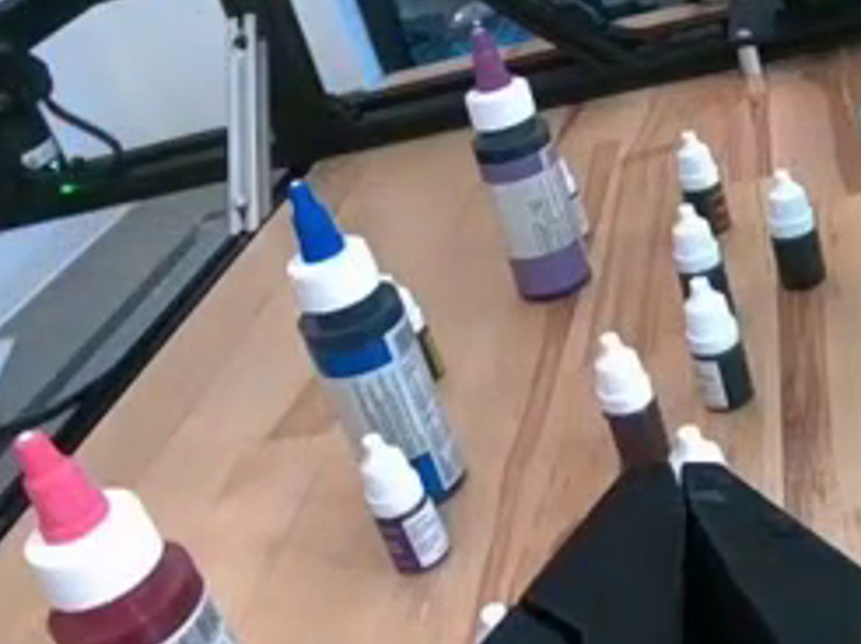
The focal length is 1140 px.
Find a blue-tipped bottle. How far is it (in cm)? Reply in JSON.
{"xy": [355, 323], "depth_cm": 36.4}
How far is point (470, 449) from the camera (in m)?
0.422
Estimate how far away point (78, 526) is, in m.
0.252
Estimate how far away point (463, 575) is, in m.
0.358
